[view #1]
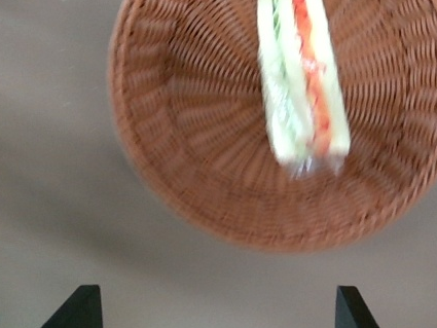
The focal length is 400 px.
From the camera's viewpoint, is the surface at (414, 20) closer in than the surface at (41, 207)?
Yes.
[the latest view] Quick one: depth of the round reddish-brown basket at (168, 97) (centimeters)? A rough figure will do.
39 cm.
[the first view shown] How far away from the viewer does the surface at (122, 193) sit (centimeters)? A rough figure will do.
45 cm.
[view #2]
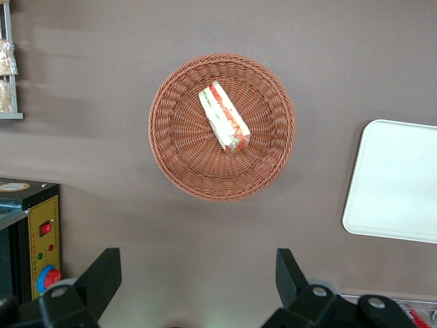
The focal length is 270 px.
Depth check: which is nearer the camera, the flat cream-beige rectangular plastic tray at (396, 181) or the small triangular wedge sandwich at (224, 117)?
The small triangular wedge sandwich.
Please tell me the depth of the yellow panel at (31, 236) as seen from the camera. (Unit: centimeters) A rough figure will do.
53 cm.
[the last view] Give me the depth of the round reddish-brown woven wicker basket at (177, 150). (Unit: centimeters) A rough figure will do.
58 cm.
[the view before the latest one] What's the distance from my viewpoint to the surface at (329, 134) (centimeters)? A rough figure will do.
26 cm.
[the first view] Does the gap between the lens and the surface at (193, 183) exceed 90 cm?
No.
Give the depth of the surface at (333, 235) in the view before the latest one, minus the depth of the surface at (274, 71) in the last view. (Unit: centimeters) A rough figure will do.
-19 cm.
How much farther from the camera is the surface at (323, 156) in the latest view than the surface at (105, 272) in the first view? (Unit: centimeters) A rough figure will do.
10 cm.
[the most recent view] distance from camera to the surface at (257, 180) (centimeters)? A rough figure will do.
57 cm.
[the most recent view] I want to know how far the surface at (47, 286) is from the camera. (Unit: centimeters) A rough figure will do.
59 cm.
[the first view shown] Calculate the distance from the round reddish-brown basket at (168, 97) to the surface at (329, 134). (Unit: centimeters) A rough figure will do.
18 cm.
